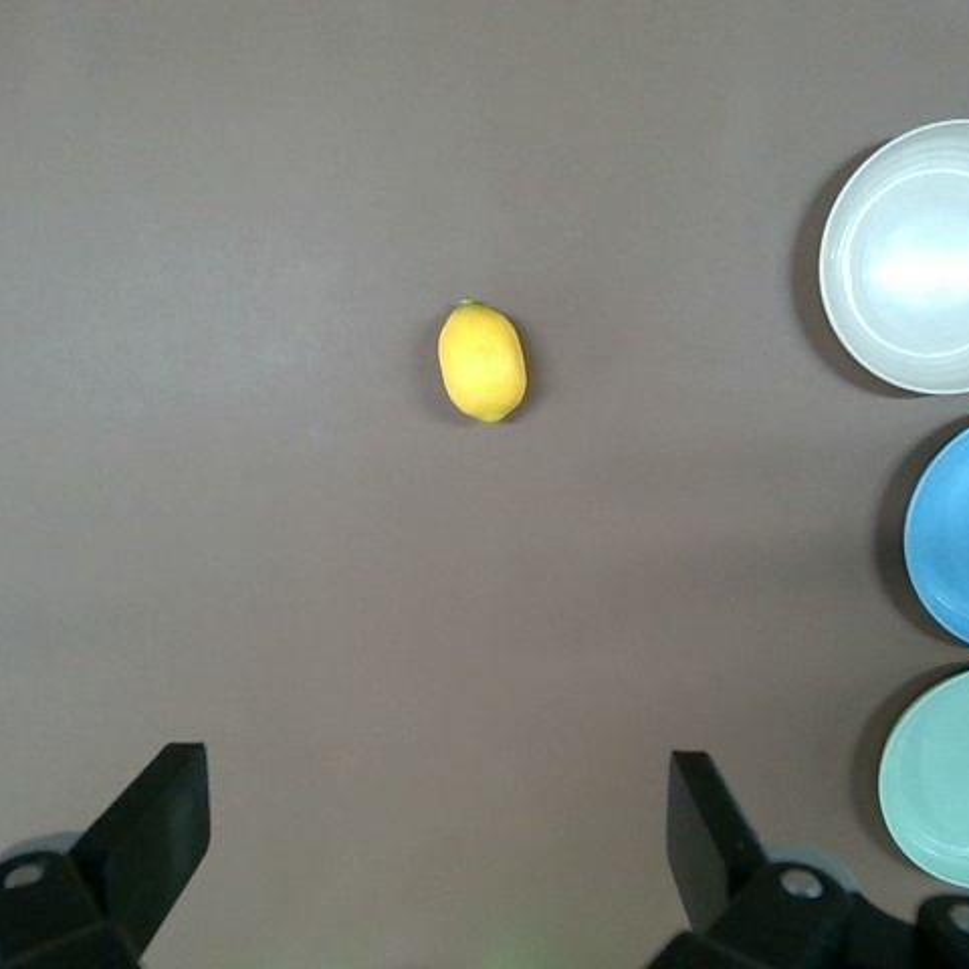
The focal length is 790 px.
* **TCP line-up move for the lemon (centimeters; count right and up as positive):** +0.3, +12.7
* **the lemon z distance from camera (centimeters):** 55.7
